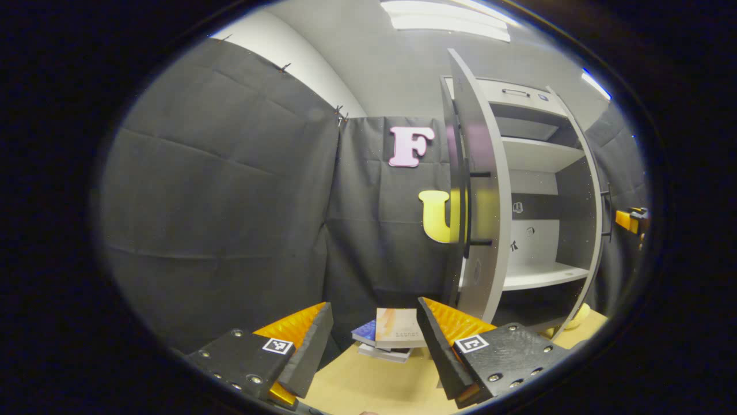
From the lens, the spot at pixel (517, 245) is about 55.6cm away.
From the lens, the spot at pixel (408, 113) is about 272.3cm away.
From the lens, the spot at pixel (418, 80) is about 187.3cm away.
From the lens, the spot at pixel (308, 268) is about 85.6cm away.
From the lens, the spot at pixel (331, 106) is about 114.9cm away.
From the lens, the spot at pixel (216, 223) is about 46.0cm away.
